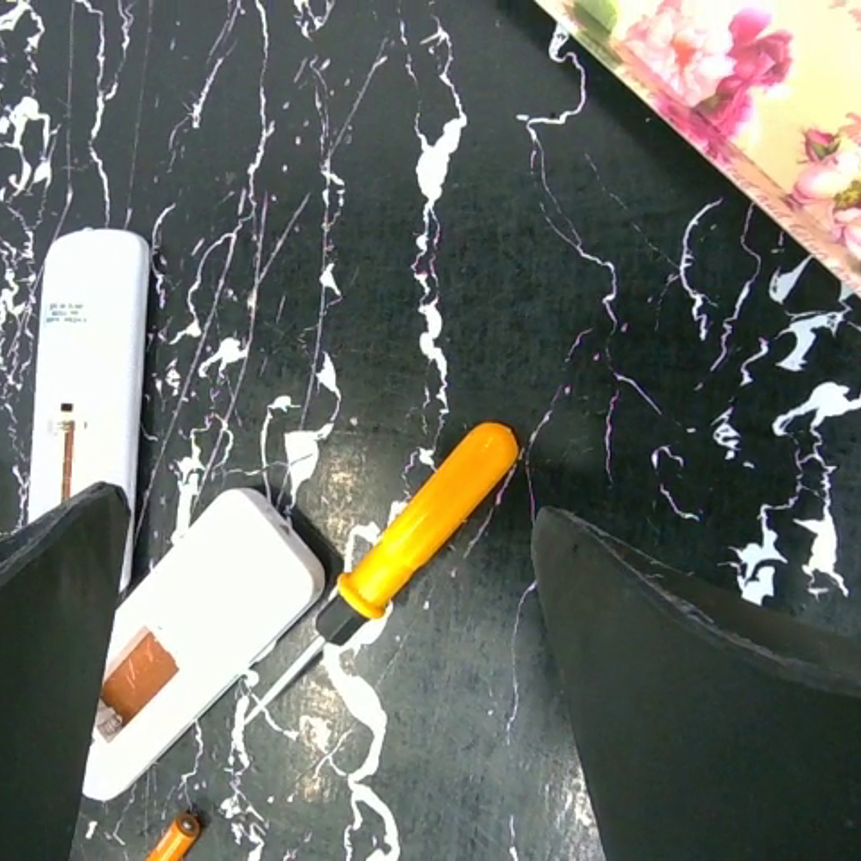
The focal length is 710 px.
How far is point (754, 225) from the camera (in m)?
0.197
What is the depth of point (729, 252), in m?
0.199
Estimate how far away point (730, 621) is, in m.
0.086
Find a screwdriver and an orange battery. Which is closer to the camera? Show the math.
Screwdriver: pixel (487, 452), depth ≈ 21.1 cm
Orange battery: pixel (183, 829), depth ≈ 25.8 cm
Depths: 21.1 < 25.8
Answer: screwdriver
